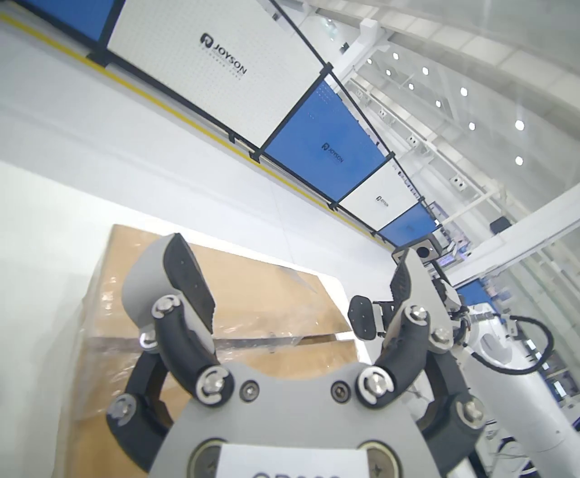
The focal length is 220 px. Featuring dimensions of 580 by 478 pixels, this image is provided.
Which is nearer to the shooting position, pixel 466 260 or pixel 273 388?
pixel 273 388

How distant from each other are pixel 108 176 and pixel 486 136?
25.002ft

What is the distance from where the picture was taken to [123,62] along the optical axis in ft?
4.985

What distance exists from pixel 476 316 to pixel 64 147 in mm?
1640

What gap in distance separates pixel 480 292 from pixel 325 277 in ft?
21.064

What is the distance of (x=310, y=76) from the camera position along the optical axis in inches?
76.09

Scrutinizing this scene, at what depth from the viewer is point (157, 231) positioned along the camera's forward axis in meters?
0.402

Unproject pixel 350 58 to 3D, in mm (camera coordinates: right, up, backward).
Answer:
(1326, 4364, -5015)

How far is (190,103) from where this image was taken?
1.863m

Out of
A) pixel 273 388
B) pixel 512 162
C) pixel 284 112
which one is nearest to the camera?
pixel 273 388

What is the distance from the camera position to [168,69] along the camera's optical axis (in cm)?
163.5

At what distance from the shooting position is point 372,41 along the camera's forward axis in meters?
4.883

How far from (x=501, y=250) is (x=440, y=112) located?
4089 millimetres

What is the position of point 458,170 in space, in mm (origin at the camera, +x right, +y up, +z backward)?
(4412, 1851, -5673)

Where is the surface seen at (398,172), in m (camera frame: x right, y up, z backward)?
(1.484, 0.952, -3.065)

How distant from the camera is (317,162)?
2.667 m

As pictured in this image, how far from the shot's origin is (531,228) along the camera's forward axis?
4432mm

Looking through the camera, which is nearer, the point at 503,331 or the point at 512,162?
the point at 503,331

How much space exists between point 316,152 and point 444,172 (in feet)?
16.953

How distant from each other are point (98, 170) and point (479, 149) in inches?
304.57

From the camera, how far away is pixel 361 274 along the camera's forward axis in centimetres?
268.2

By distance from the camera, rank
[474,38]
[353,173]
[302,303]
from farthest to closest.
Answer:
[474,38], [353,173], [302,303]

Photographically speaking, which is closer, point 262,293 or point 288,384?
point 288,384
